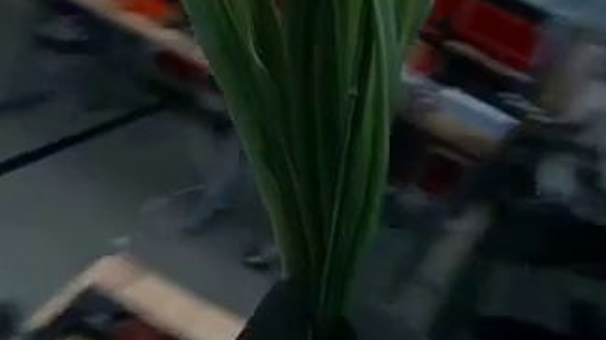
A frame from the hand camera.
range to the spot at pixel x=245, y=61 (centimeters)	10.7
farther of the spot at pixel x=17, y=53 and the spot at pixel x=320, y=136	spot at pixel x=17, y=53
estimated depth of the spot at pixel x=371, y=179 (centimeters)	10.8
